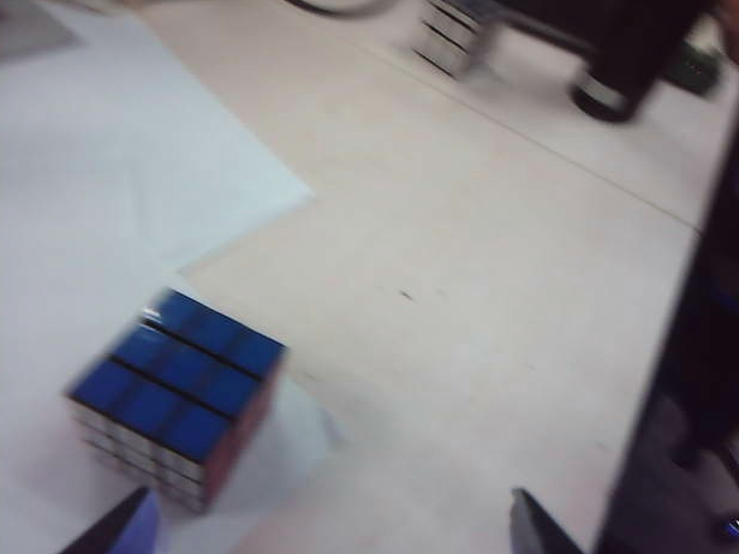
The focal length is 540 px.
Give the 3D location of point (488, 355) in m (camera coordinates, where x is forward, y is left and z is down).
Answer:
(0.318, -0.070, 0.046)

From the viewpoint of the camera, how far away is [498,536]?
252mm

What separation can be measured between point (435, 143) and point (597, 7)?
32.8 centimetres

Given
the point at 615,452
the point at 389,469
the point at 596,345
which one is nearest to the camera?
the point at 389,469

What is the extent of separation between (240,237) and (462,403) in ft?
0.540

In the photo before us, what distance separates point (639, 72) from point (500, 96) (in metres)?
0.123

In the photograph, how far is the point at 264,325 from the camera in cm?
30.0

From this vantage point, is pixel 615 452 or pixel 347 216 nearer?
pixel 615 452

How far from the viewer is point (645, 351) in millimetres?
345

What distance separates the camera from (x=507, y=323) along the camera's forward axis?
33.7cm

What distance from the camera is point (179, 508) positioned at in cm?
23.3

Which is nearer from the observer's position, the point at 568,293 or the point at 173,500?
the point at 173,500

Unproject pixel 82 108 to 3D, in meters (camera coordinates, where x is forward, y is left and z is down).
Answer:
(0.382, 0.197, -0.116)

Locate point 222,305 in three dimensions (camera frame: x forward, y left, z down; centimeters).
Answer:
(30.3, 8.1, 1.6)

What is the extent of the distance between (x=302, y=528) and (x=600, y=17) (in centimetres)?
61.9

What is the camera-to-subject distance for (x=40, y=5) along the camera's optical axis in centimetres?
45.4

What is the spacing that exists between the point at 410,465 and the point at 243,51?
1.233 feet

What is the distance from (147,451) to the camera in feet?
0.666

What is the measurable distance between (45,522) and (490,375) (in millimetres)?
221

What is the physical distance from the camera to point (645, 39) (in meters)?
0.468

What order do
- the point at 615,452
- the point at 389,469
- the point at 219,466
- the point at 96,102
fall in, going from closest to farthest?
the point at 219,466, the point at 389,469, the point at 615,452, the point at 96,102

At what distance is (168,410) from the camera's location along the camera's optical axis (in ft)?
0.659

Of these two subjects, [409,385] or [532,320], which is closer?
[409,385]
